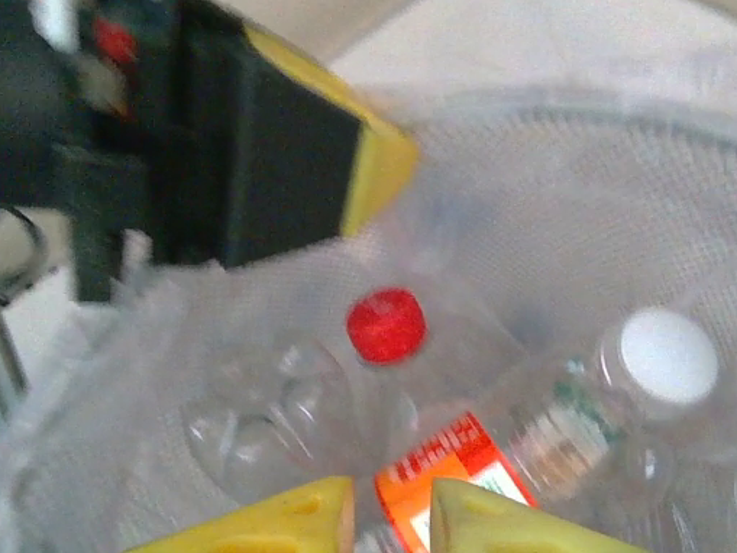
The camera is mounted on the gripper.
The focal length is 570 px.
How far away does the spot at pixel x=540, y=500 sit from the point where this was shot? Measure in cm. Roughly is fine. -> 19 centimeters.
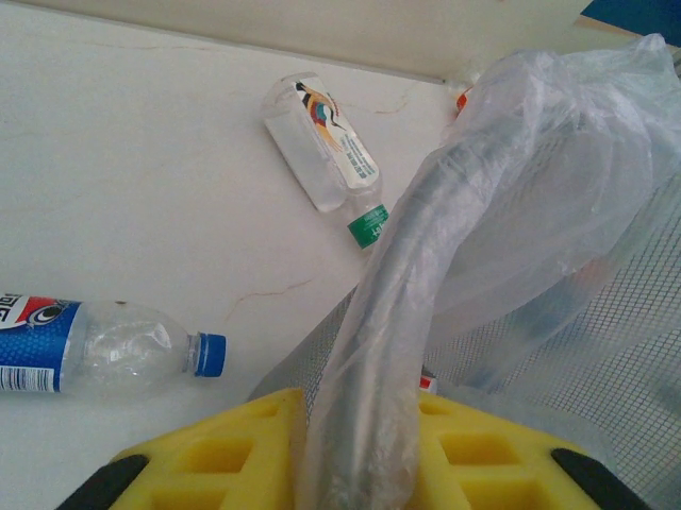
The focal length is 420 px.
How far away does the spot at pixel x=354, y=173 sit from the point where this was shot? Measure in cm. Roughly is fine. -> 39 centimeters.
